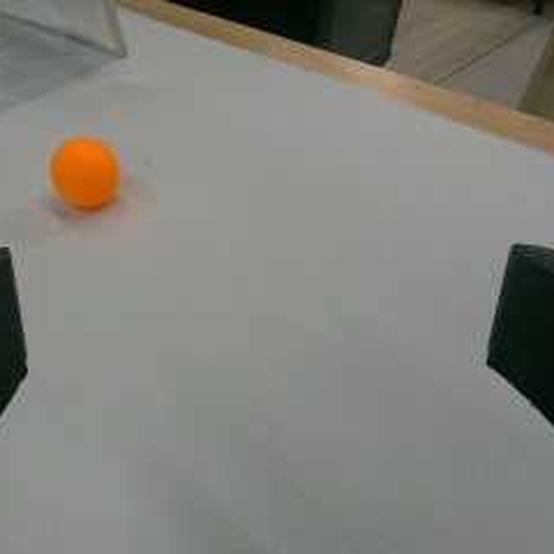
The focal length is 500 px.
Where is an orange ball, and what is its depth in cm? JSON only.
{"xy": [84, 160], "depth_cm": 28.1}
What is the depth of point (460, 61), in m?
2.107
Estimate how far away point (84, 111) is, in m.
0.395
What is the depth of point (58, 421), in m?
0.201
